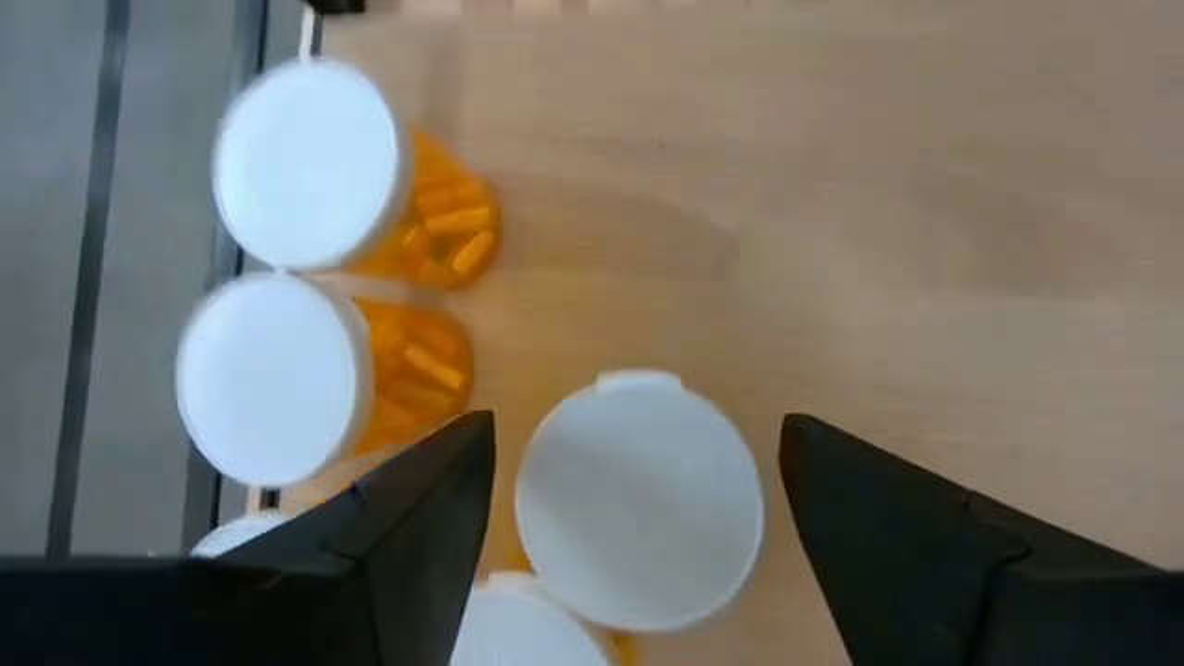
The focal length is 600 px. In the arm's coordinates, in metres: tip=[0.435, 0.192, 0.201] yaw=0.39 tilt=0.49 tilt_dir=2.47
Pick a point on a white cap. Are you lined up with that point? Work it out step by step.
White cap: pixel (272, 352)
Going straight down, the gripper lands at: (651, 442)
Gap right in the picture ≈ -0.073 m
Gap up in the picture ≈ 0.017 m
Picture right, in the arm's axes = (cos(yaw), sin(yaw)) = (cos(0.39), sin(0.39)) = (0.925, 0.380)
Picture up, in the arm's axes = (-sin(yaw), cos(yaw)) = (-0.380, 0.925)
Move = gap right * picture right + gap up * picture up = -0.073 * (0.925, 0.380) + 0.017 * (-0.380, 0.925) = (-0.074, -0.012) m
New position = tip + move = (0.435, 0.192) + (-0.074, -0.012) = (0.361, 0.180) m
Distance to move = sqrt((-0.074)^2 + (-0.012)^2) = 0.075 m
Lined up (within 0.02 m)? 0.075 >= 0.02, so no
